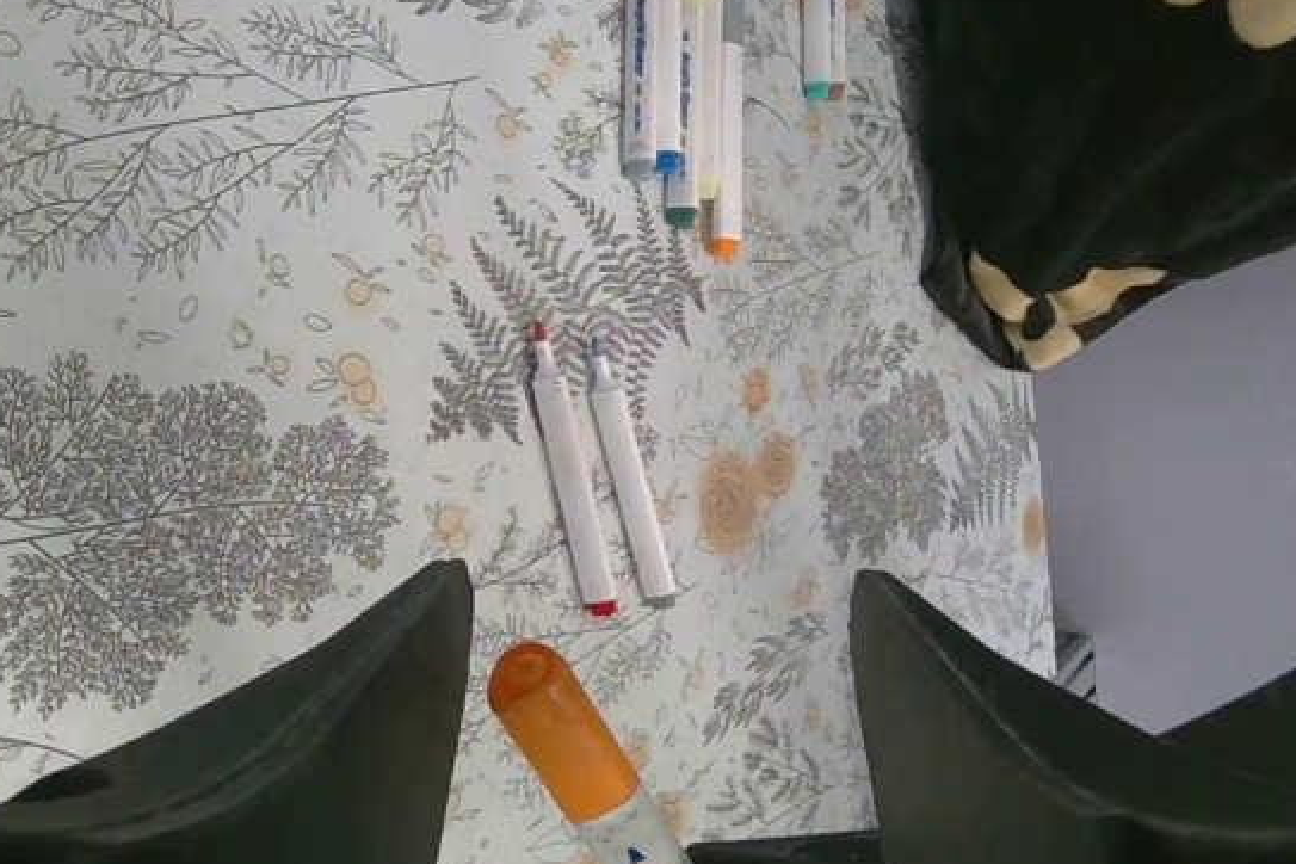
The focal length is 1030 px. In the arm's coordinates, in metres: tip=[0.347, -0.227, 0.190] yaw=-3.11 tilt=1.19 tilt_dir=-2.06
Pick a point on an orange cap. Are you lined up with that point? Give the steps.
Orange cap: at (545, 710)
Where the gripper would land if lowered straight down: (121, 552)
Error right in the image ≈ -0.015 m, after correcting for the viewing angle (in raw pixels, the point is right of the landing spot)
Error up in the image ≈ -0.018 m
Image right, in the arm's axes = (cos(yaw), sin(yaw)) = (cos(-3.11), sin(-3.11)) = (-1.000, -0.032)
Image up, in the arm's axes = (-sin(yaw), cos(yaw)) = (0.032, -1.000)
Move = error right × image right + error up × image up = -0.015 × (-1.000, -0.032) + (-0.018) × (0.032, -1.000) = (0.014, 0.018) m
Goal = tip + move = (0.347, -0.227) + (0.014, 0.018) = (0.361, -0.209) m
Length of the move = √(0.014² + 0.018²) = 0.023 m
Lined up (within 0.02 m)? 0.023 ≥ 0.02, so no
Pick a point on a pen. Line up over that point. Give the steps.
Pen: at (552, 392)
Where the gripper would land if lowered straight down: (121, 552)
Error right in the image ≈ 0.140 m
Error up in the image ≈ 0.054 m
Image right, in the arm's axes = (cos(yaw), sin(yaw)) = (cos(-3.11), sin(-3.11)) = (-1.000, -0.032)
Image up, in the arm's axes = (-sin(yaw), cos(yaw)) = (0.032, -1.000)
Move = error right × image right + error up × image up = 0.140 × (-1.000, -0.032) + 0.054 × (0.032, -1.000) = (-0.138, -0.058) m
Goal = tip + move = (0.347, -0.227) + (-0.138, -0.058) = (0.209, -0.285) m
Length of the move = √((-0.138)² + (-0.058)²) = 0.150 m
Lined up before the move (within 0.02 m)? 0.150 ≥ 0.02, so no
